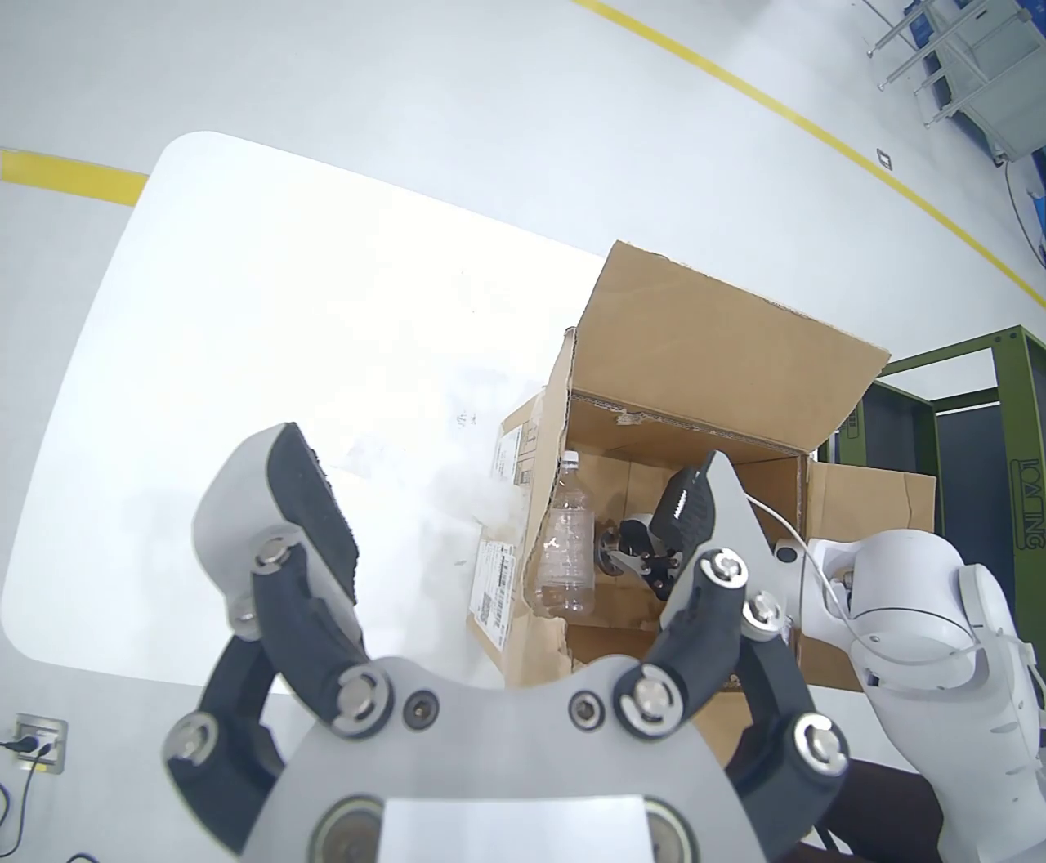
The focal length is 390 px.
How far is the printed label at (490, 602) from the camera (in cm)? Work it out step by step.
Physical size ≈ 8.4 cm
Edges: (487, 636), (496, 542)
Size in pixels = sqrt((496 - 487)^2 + (636 - 542)^2) = 94 px
Distance = focal length * physical size / size in pixels = 390 * 8.4 / 94 = 34.9 cm
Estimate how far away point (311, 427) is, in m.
0.420
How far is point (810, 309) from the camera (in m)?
1.591
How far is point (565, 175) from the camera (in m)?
1.323
